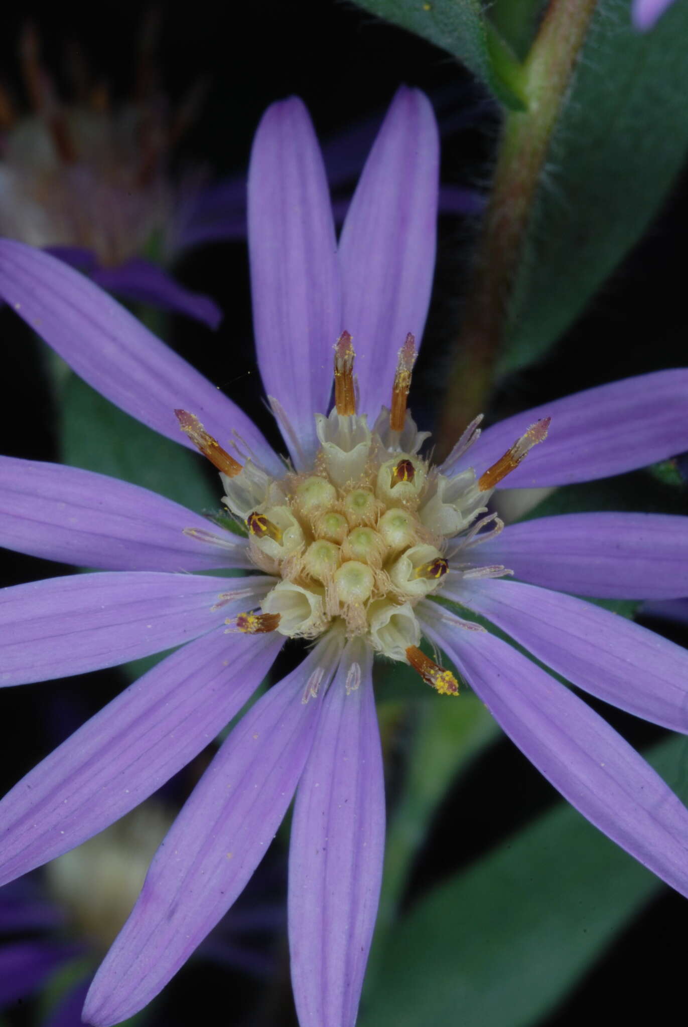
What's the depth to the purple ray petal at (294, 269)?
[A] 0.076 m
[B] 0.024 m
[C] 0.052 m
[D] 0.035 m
[C] 0.052 m
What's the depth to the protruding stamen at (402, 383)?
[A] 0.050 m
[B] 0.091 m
[A] 0.050 m
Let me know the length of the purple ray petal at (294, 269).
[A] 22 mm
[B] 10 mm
[B] 10 mm
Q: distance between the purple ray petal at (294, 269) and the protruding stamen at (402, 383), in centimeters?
0.5 cm.
